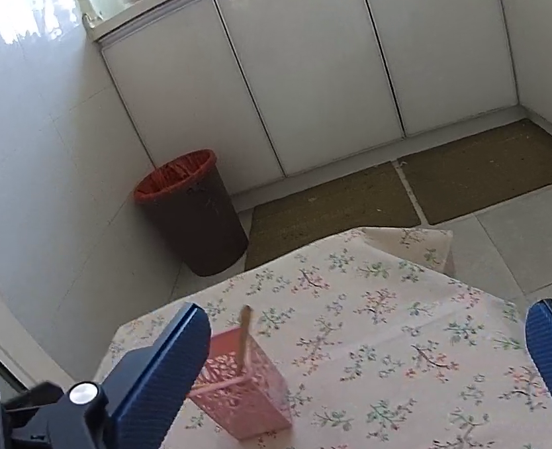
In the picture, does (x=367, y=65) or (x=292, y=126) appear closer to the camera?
(x=367, y=65)

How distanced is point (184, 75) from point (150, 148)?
278mm

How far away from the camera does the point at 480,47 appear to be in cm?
104.1

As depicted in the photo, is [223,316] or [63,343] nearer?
[223,316]

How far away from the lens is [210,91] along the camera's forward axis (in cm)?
118.9

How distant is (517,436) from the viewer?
0.281m

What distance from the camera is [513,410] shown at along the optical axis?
0.993 feet

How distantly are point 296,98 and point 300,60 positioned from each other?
4.62 inches

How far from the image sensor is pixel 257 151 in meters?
1.295

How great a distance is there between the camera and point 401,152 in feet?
4.216

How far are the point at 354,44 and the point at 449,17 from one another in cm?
29.7

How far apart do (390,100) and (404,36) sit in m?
0.204

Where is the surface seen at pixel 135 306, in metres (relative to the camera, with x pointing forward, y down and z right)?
(1.029, 0.218, -0.381)

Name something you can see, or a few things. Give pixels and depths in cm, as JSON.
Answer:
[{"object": "chopstick", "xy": [243, 340], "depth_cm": 40.1}, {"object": "holder", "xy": [243, 387], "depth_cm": 36.4}]

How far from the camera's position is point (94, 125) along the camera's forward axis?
105.5 cm

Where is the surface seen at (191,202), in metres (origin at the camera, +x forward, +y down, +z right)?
(1.078, -0.054, -0.227)

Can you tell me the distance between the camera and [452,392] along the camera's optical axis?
35.2 cm

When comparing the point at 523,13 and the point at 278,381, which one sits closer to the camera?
the point at 278,381
